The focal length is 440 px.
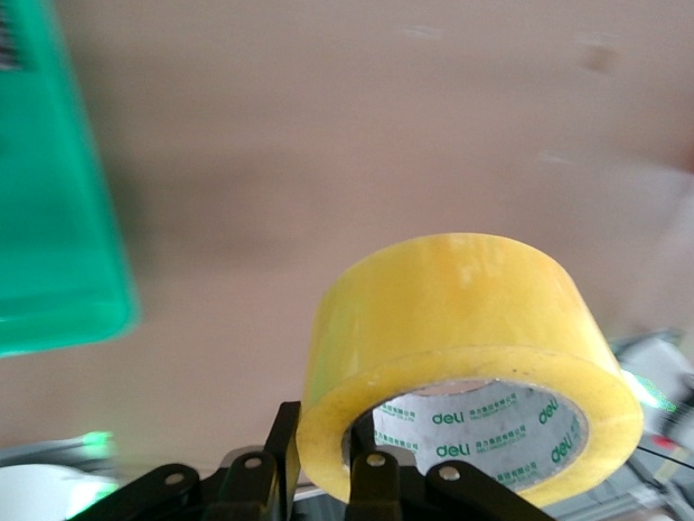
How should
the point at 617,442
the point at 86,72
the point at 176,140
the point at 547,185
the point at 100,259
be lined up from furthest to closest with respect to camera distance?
the point at 547,185
the point at 100,259
the point at 176,140
the point at 86,72
the point at 617,442

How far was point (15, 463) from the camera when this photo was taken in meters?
0.537

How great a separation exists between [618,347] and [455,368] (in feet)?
2.965

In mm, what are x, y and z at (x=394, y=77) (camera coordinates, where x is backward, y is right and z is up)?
(-425, 47, 179)

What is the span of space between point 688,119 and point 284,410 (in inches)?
26.81

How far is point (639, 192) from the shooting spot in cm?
61.8

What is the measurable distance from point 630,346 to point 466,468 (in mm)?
917

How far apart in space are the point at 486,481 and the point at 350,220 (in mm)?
406

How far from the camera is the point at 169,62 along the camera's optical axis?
0.361 meters

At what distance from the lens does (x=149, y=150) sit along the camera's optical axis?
39.2 centimetres

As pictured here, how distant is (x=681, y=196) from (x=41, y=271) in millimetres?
845

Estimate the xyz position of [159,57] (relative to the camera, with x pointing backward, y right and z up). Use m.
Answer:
(-0.357, -0.154, 0.167)

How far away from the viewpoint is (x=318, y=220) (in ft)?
1.587

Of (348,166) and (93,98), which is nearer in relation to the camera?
(93,98)

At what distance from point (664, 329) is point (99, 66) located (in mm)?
1024

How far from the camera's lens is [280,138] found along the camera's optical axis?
16.65 inches

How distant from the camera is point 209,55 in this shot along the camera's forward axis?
0.367 meters

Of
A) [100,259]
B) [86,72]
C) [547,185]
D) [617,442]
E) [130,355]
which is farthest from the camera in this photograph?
[547,185]

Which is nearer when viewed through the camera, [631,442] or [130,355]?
[631,442]

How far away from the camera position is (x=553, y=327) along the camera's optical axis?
0.112 meters

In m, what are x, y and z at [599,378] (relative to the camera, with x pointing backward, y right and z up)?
(-0.114, 0.068, -0.031)

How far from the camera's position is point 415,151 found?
0.475m

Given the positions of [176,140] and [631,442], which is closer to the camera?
[631,442]
